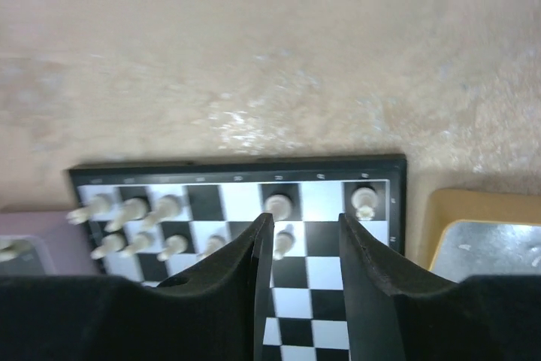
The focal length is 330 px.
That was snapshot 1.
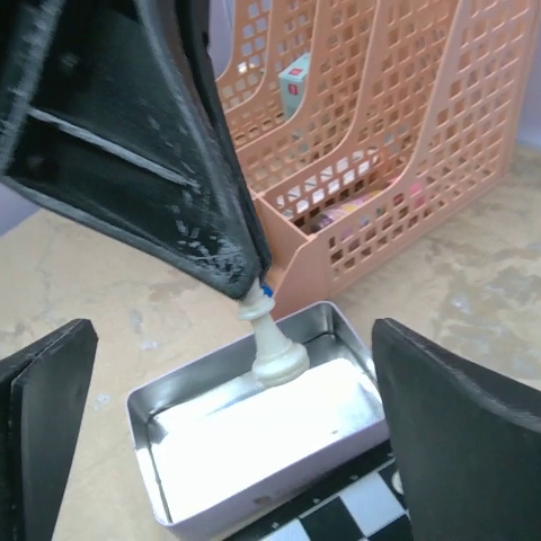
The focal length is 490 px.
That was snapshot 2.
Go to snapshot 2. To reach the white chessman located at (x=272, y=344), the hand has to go right.
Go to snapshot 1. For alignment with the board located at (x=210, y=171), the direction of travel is left.
